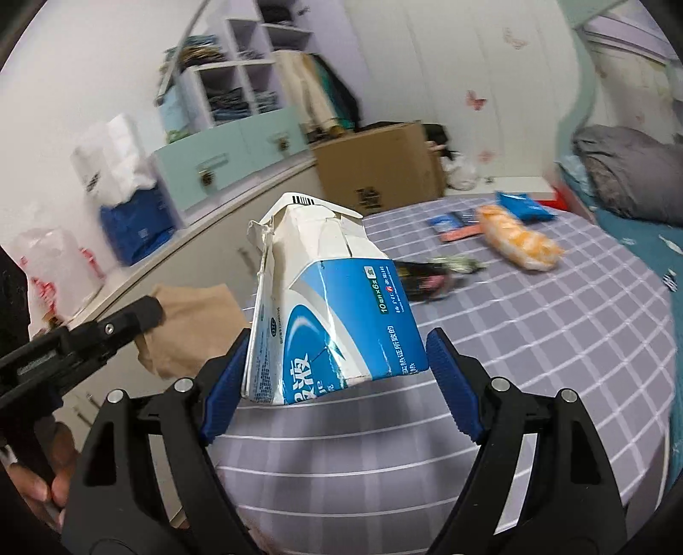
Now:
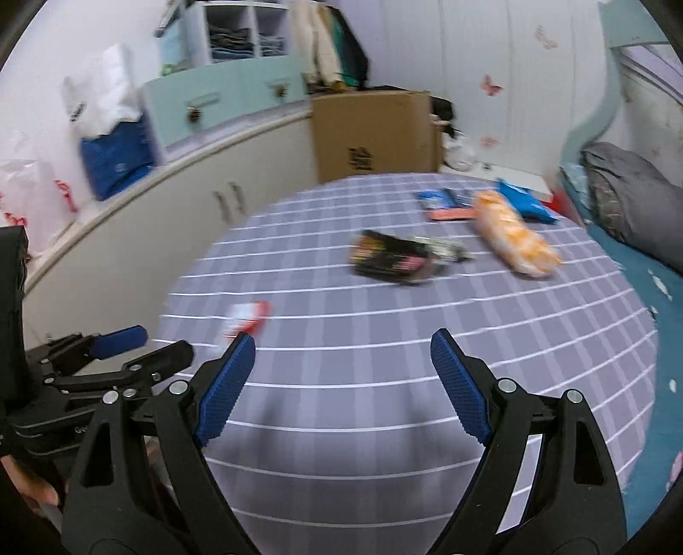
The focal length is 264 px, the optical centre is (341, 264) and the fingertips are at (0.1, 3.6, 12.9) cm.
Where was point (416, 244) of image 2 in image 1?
[434, 265]
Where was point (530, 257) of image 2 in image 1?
[535, 254]
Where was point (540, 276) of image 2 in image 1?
[547, 268]
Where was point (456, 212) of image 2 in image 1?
[465, 231]
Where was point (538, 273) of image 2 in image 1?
[545, 266]
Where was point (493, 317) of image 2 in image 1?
[511, 311]
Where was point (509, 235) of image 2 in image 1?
[512, 239]
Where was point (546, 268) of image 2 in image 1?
[550, 261]
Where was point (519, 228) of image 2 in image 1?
[520, 231]
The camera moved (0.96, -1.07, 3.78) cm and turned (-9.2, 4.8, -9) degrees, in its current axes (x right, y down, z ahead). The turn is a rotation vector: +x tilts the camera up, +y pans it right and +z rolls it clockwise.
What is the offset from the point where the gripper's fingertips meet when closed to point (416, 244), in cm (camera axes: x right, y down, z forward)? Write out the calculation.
In image 1: (434, 265)
Lens distortion: small
Without the rotation = (434, 265) rotated by (9.2, -4.8, 9) degrees = (412, 236)
Disparity in y = 236 − 244 = -8 px, too small to triangulate
Depth ≈ 25.0 cm
Right of the camera ≈ 7.3 cm
Down from the camera ≈ -2.0 cm
From the fingertips = (right, down, depth) − fingertips = (7.3, -2.0, 25.0) − (0.1, 3.6, 12.9) = (7.2, -5.6, 12.1) cm
Is that point where the fingertips would close? no
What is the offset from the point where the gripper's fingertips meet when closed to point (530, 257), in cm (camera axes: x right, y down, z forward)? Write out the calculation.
In image 1: (535, 254)
Lens distortion: too large to triangulate
Depth ≈ 20.8 cm
Right of the camera ≈ 18.4 cm
Down from the camera ≈ -0.7 cm
From the fingertips = (right, down, depth) − fingertips = (18.4, -0.7, 20.8) − (0.1, 3.6, 12.9) = (18.3, -4.3, 7.9) cm
Is that point where the fingertips would close? no
